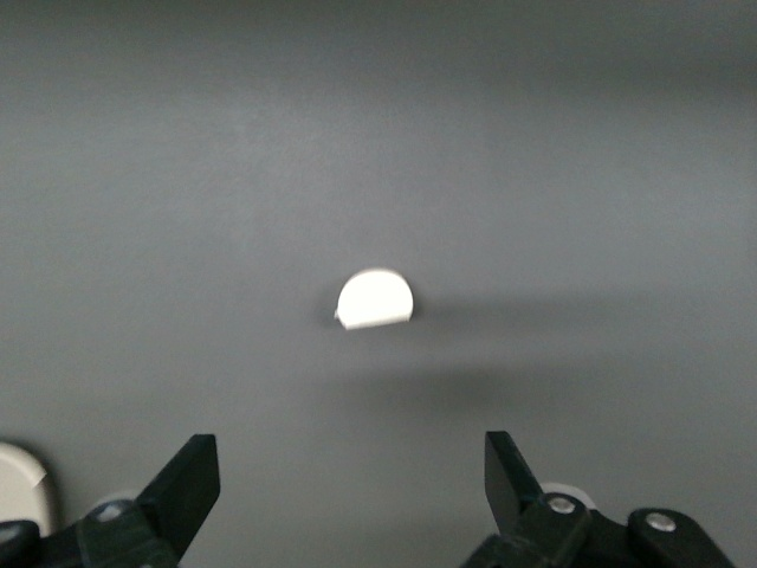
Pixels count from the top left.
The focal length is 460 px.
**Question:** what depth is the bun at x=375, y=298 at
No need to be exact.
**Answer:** The scene depth at the bun at x=375, y=298 is 38 cm.

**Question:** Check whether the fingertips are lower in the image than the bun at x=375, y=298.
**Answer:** Yes.

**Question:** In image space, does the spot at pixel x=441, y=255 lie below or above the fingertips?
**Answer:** The spot at pixel x=441, y=255 appears above the fingertips in the camera image.

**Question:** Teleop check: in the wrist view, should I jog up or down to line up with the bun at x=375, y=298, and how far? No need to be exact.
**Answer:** Aligning the fingers with the bun at x=375, y=298, as seen in the wrist camera, takes a vertical move of 3 cm up.

